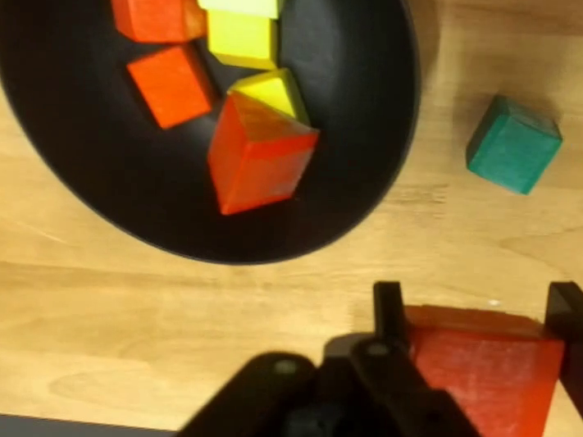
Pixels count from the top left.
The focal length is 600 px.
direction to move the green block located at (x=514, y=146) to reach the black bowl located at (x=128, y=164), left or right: left
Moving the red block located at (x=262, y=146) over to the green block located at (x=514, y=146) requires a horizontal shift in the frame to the right.
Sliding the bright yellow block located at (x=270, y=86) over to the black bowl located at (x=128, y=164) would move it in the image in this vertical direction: down.
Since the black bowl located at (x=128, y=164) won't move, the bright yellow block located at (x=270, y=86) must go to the left in the image to meet it.
